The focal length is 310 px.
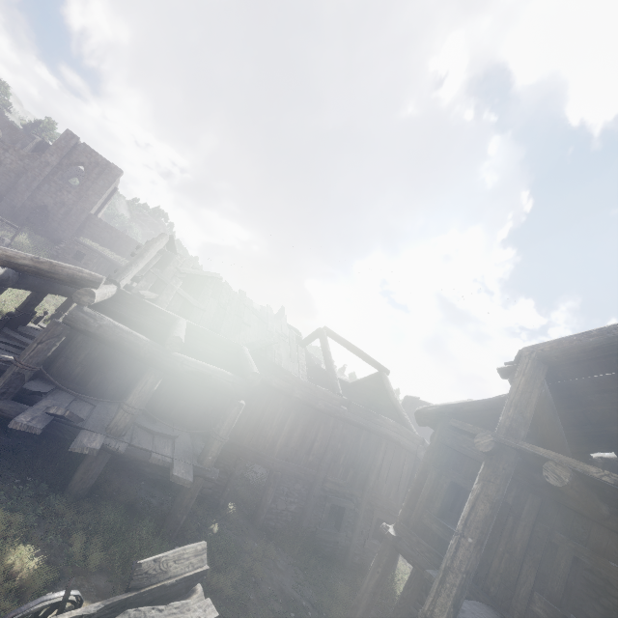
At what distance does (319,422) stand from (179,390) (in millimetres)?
5302

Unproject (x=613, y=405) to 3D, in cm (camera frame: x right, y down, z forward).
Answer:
(619, 195, 627)

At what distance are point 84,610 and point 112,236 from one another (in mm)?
39335

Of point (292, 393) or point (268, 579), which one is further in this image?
point (292, 393)

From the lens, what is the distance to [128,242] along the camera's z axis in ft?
119

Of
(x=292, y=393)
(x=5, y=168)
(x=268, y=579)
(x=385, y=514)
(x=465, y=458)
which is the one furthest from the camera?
(x=5, y=168)

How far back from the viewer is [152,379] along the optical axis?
24.6ft

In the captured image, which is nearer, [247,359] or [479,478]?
[479,478]

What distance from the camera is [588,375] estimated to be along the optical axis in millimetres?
5902

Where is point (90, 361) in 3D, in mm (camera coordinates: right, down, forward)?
(-6260, 1506, 8844)

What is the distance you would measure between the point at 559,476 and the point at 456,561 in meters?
1.99

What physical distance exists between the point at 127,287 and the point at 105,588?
784 centimetres

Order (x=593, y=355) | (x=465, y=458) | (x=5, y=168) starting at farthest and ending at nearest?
(x=5, y=168)
(x=465, y=458)
(x=593, y=355)

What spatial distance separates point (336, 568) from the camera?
11383 mm

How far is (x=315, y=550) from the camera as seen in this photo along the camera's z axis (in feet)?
37.6

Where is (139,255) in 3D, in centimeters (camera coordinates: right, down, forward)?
(-631, -200, 1151)

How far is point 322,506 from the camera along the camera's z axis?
38.4ft

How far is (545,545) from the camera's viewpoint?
19.2 ft

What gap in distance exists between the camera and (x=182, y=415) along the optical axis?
385 inches

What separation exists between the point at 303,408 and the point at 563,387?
796 centimetres

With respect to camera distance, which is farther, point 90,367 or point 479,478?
point 90,367

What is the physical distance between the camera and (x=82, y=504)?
6555mm

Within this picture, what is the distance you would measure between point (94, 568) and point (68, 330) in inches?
182
